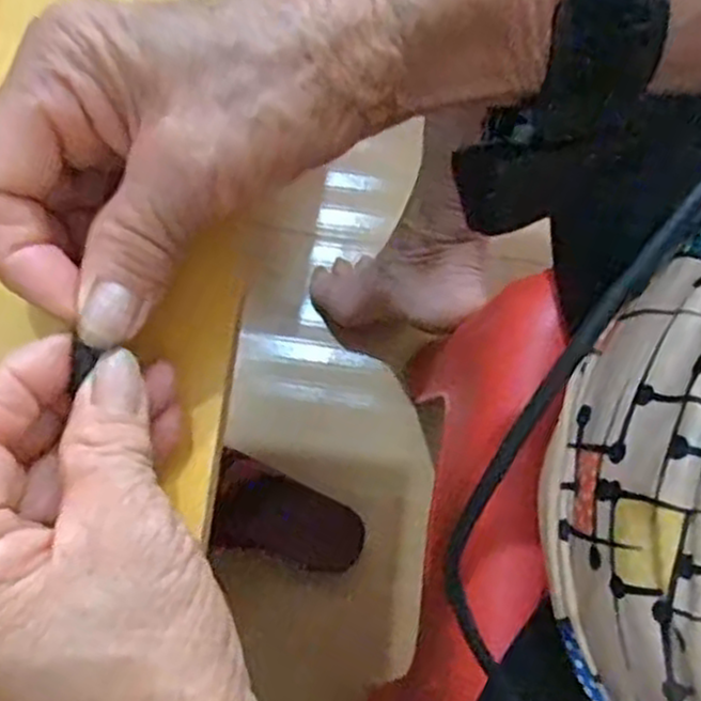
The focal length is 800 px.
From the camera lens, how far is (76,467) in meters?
0.199

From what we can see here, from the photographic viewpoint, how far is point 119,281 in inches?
8.46

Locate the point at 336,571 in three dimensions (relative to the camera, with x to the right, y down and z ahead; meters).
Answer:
(-0.013, 0.198, 0.698)

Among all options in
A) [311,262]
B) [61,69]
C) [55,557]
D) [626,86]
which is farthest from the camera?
[311,262]

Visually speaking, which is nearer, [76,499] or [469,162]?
[76,499]

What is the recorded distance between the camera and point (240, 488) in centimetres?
69.9

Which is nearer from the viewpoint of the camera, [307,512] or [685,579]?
[685,579]

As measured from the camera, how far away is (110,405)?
0.690ft

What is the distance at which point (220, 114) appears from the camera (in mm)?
206

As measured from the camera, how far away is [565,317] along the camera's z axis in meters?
0.444

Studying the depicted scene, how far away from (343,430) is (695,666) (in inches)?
20.69

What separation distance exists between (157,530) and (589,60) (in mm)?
198

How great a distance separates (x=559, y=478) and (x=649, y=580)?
0.202ft

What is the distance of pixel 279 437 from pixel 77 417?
52.8 cm

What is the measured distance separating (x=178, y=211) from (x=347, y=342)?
56.9 centimetres

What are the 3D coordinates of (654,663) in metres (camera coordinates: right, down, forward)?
(0.100, 0.103, 0.255)

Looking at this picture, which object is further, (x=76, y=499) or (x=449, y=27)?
(x=449, y=27)

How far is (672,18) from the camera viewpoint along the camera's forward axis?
25.4 centimetres

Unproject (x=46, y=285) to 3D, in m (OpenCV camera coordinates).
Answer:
(-0.081, -0.017, 0.213)

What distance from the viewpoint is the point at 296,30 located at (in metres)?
0.212

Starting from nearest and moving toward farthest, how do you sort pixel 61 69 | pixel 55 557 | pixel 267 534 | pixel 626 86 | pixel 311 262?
pixel 55 557 → pixel 61 69 → pixel 626 86 → pixel 267 534 → pixel 311 262

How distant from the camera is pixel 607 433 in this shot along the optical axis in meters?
0.285

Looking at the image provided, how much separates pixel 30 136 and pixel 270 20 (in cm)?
6.8
